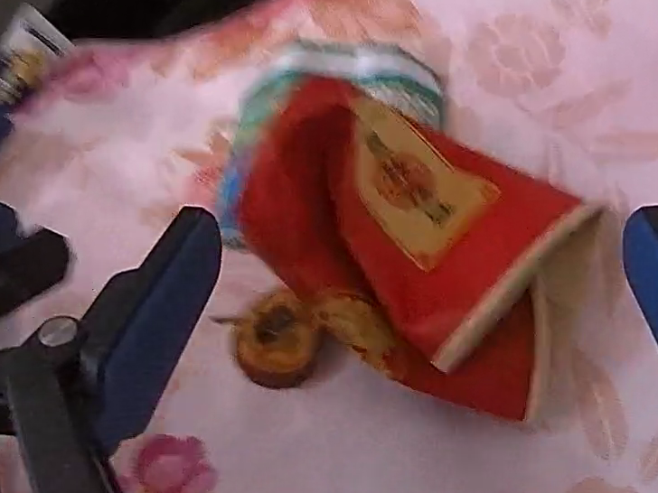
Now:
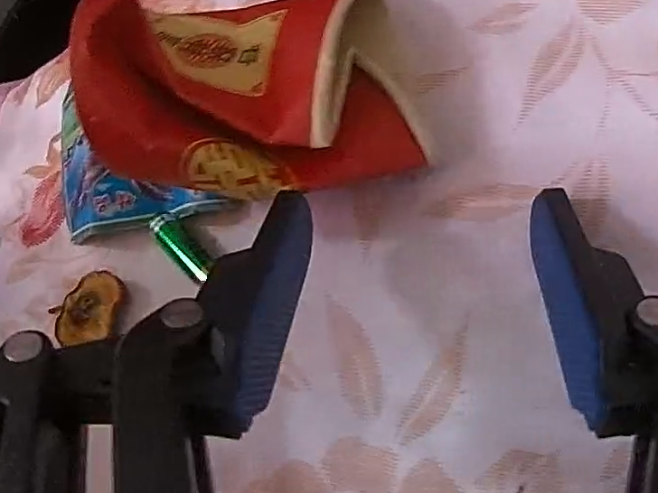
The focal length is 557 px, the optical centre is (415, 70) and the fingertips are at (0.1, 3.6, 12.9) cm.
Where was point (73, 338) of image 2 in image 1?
[259, 357]
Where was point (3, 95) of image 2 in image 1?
[126, 56]
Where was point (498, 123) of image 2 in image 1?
out of view
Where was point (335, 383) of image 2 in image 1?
[578, 427]
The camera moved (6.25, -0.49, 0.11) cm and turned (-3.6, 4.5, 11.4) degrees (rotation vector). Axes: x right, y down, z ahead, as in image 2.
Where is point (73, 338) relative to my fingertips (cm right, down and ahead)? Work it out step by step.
Match in image 1: (259, 357)
Lens distortion: too large to triangulate
Depth by eye ~ 12.6 cm
Right of the camera ~ -10.0 cm
Down from the camera ~ 7.8 cm
Offset = (right, down, depth) - fingertips = (-10.0, 7.8, 12.6) - (0.1, 3.6, 12.9) = (-10.1, 4.2, -0.3) cm
Would the fingertips close on that exact spot? no
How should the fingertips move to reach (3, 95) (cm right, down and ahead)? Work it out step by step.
Match in image 1: (126, 56)
Lens distortion: too large to triangulate
Depth by eye ~ 24.7 cm
Right of the camera ~ -23.0 cm
Down from the camera ~ 1.4 cm
Offset = (right, down, depth) - fingertips = (-23.0, 1.4, 24.7) - (0.1, 3.6, 12.9) = (-23.1, -2.2, 11.8) cm
Would the fingertips close on that exact spot? no
